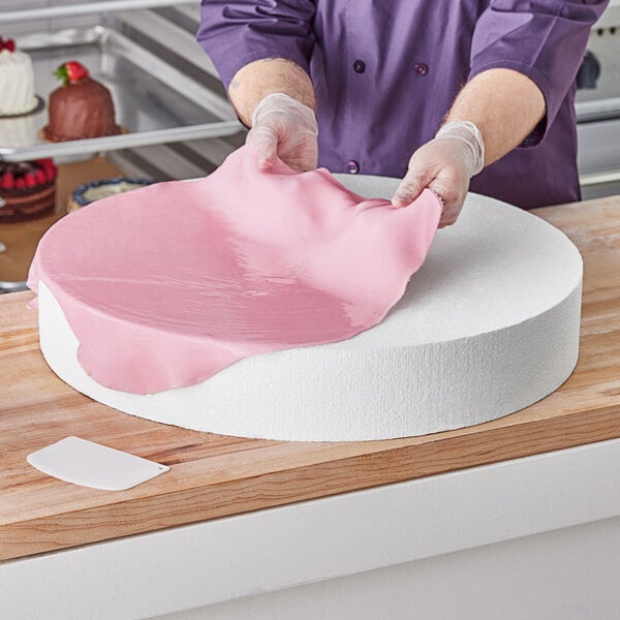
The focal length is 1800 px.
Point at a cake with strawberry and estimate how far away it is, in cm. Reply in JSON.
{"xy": [79, 106], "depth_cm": 320.3}
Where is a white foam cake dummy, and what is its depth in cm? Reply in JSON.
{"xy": [402, 361], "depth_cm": 192.6}
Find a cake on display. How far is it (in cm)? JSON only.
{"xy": [103, 190], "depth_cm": 321.9}
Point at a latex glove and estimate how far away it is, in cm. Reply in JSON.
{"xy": [444, 168], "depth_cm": 211.0}
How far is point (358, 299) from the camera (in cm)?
200.6
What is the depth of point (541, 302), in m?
2.025
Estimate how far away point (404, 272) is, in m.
2.023
